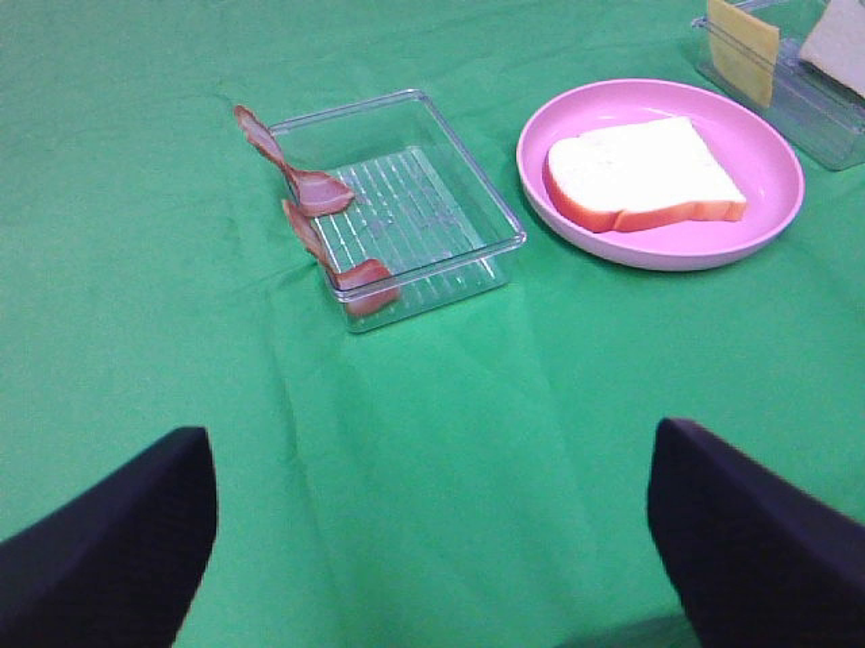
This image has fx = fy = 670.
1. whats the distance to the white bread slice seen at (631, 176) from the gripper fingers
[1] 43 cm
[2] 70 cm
1
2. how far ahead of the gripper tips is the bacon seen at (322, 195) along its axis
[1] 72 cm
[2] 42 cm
2
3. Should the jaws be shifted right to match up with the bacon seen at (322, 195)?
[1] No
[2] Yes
1
